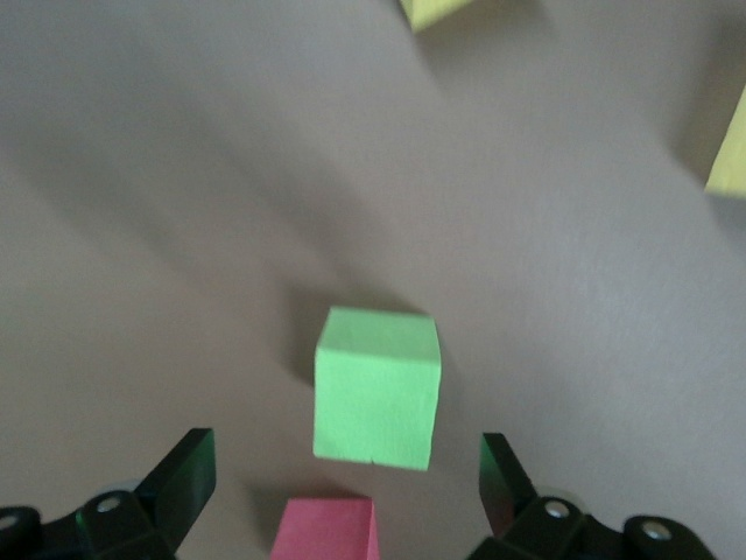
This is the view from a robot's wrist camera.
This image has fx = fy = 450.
1. If a detector's box slid from the yellow block near [726, 181] onto the green block near [377, 356] by mistake, did it slide left or right? Return JSON.
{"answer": "left"}
2. If a laser dot intended for the red block near [319, 530] fell on the yellow block near [726, 181], would the dot be off to the right or left of where it should be? Return JSON.
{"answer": "right"}
3. After applying np.flipud to the image, which would appear lower, the red block near [319, 530] or the green block near [377, 356]? Return JSON.
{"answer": "the green block"}
